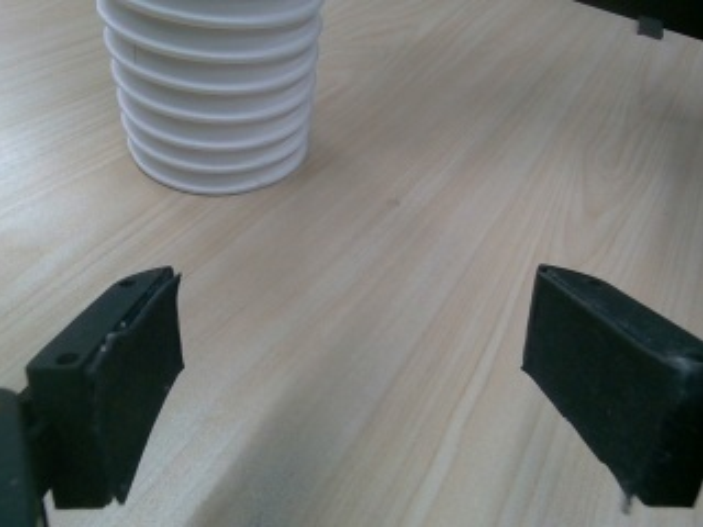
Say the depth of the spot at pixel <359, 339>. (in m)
0.170 meters.
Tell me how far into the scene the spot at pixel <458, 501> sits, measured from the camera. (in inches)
5.5 inches.
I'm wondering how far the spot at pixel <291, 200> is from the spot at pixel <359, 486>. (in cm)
12.2 centimeters.
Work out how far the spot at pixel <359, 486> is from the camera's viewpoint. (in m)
0.137 meters.
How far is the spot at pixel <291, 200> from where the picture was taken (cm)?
21.2 centimeters.
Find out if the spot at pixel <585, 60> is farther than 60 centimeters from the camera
No.
